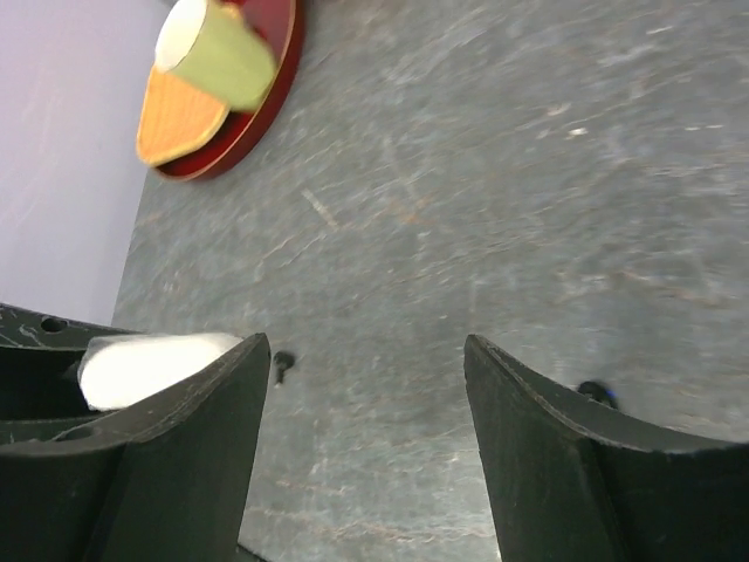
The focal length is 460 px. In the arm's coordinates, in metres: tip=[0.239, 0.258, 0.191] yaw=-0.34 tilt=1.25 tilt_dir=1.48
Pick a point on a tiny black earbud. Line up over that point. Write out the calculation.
Tiny black earbud: at (281, 367)
Where the gripper would land: (539, 382)
Error right in the image ≈ -0.223 m
Error up in the image ≈ 0.026 m
Image right, in the arm's axes = (cos(yaw), sin(yaw)) = (cos(-0.34), sin(-0.34)) = (0.943, -0.333)
Image up, in the arm's axes = (-sin(yaw), cos(yaw)) = (0.333, 0.943)
Move = error right · image right + error up · image up = -0.223 · (0.943, -0.333) + 0.026 · (0.333, 0.943) = (-0.202, 0.099) m
Goal = tip + move = (0.239, 0.258) + (-0.202, 0.099) = (0.037, 0.357) m
Distance to move = √((-0.202)² + 0.099²) = 0.225 m
Already lined up (within 0.02 m)? 0.225 ≥ 0.02, so no
